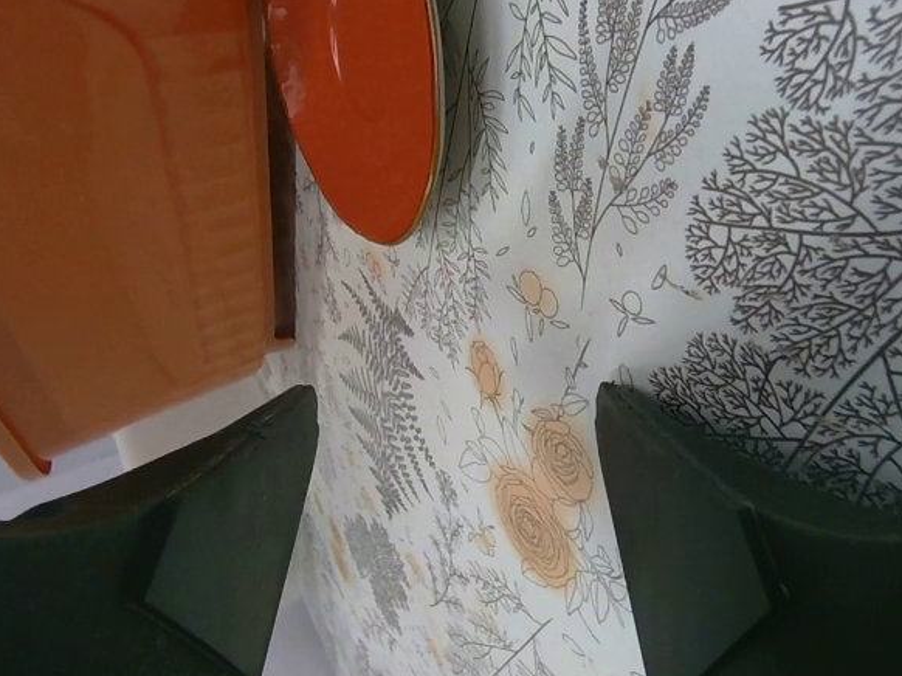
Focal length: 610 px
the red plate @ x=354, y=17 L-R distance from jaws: Left 0.032 m
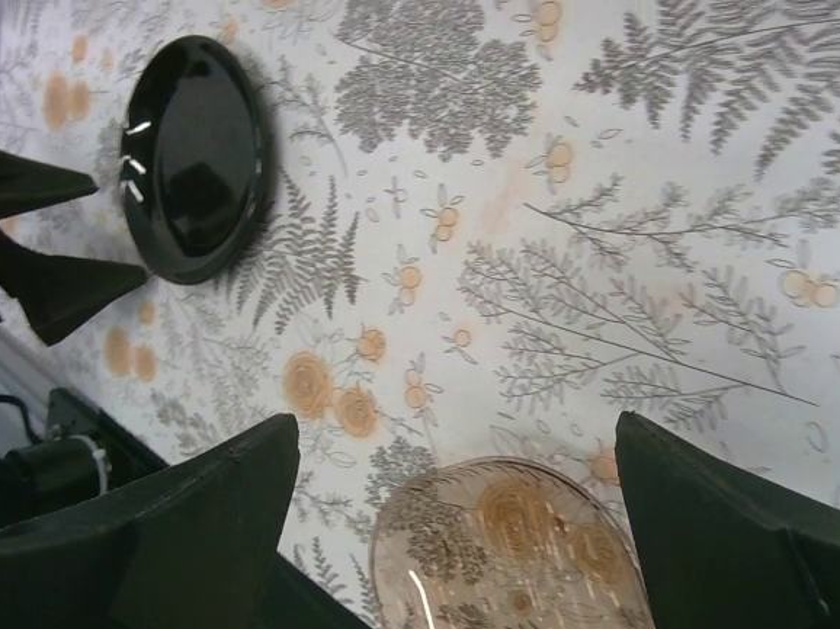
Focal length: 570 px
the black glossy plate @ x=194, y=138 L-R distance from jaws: Left 0.175 m
